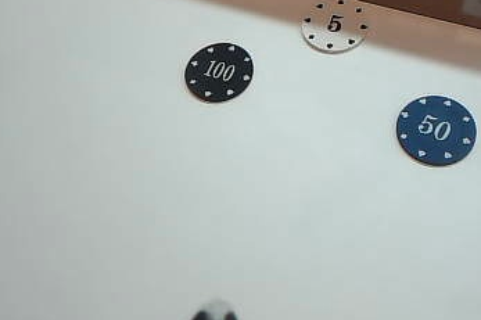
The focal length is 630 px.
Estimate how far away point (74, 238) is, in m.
0.304
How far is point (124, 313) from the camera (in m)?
0.281
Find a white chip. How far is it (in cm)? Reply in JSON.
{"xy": [336, 25], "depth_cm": 35.7}
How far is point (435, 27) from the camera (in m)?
0.350
